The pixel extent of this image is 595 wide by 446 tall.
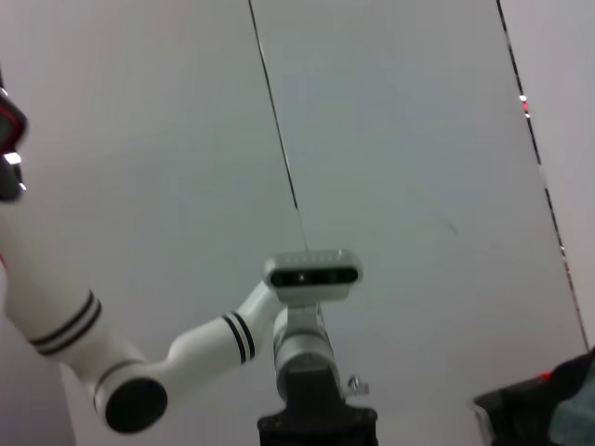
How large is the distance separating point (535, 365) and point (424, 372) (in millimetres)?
180

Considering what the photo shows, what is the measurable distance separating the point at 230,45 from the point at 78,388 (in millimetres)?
567

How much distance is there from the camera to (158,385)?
0.536 meters

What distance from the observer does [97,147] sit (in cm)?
85.1

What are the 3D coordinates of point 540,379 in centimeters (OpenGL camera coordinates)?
(27.9, -18.3, -66.9)

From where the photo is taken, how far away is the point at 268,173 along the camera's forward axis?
0.873 meters

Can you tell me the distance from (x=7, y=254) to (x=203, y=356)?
0.206 meters

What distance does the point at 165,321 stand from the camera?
85.2cm

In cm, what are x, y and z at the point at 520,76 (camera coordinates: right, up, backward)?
(34.6, 23.7, -90.8)

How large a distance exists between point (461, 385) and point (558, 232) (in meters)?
0.290

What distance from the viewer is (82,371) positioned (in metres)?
0.518

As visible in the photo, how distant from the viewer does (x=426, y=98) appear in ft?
2.944

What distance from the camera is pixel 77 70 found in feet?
2.798

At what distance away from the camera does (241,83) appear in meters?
0.871

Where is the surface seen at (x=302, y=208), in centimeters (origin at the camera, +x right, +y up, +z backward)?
(-0.2, 2.5, -87.7)

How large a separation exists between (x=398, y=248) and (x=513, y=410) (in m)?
0.319

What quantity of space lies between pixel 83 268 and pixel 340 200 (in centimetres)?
40.2

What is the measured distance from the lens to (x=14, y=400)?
3.684 ft
